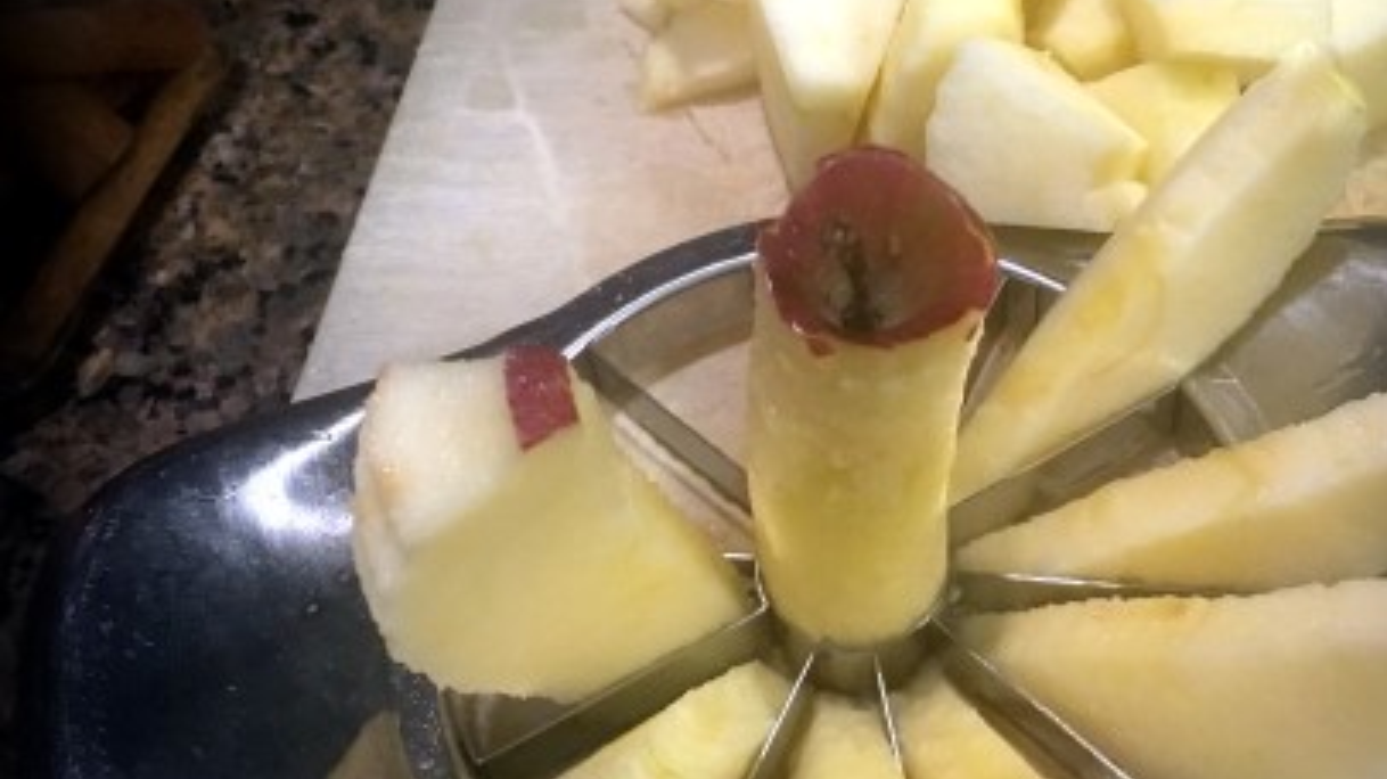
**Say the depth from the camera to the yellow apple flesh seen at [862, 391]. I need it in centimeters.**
29.4 cm

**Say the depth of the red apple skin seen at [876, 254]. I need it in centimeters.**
28.9 cm

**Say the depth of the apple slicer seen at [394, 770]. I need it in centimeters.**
33.1 cm

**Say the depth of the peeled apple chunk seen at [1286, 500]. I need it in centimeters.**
32.8 cm

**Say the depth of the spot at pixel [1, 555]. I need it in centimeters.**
39.8 cm

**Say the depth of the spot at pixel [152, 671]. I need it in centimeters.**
33.2 cm

